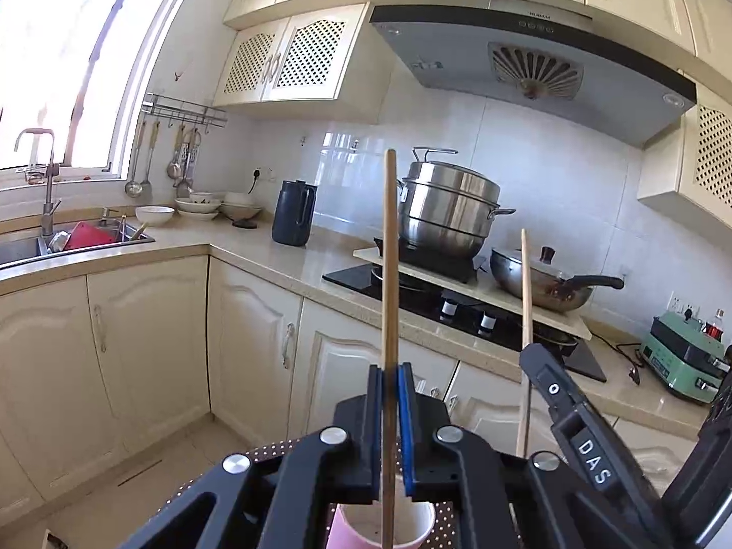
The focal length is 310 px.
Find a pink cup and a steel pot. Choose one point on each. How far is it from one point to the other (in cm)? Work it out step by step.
Pink cup: at (353, 542), depth ≈ 18.8 cm
Steel pot: at (449, 204), depth ≈ 77.1 cm
Gap across the image ≈ 46.9 cm
Depth gap = 77.1 − 18.8 = 58.3 cm
Distance = √(gap across the image² + depth gap²) = √(46.9² + 58.3²) = 74.8 cm
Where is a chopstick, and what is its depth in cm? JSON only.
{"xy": [390, 414], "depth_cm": 11.2}
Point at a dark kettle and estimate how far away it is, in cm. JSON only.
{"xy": [297, 197], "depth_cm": 102.7}
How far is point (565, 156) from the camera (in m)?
0.93
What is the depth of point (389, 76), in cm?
108.5
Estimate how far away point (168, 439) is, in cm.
87.4
